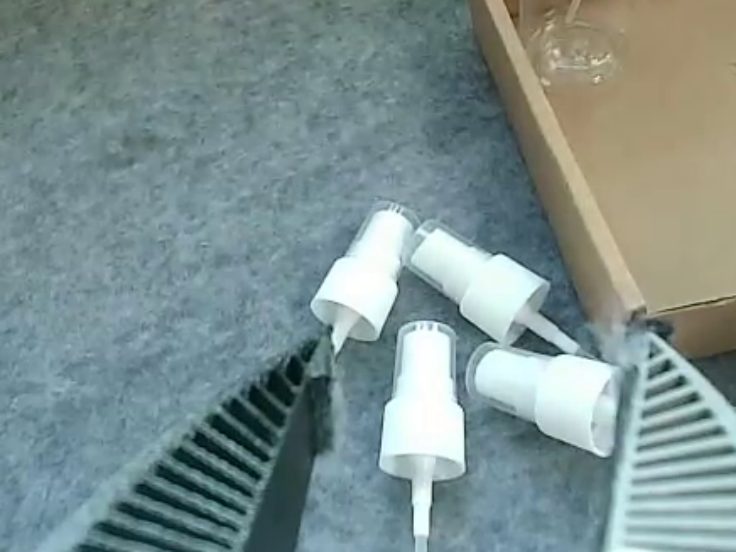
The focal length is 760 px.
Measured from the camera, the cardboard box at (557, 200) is 0.223 metres away.
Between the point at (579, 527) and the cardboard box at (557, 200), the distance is 0.090 metres.
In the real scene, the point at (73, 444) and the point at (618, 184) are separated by 0.191 metres, point to point.
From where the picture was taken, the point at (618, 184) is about 0.249 metres away.
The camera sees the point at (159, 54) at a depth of 0.316 metres.
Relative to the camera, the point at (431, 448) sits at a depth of 0.200 metres.
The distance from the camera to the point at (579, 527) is 0.203 metres.
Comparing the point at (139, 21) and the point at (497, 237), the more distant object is the point at (139, 21).
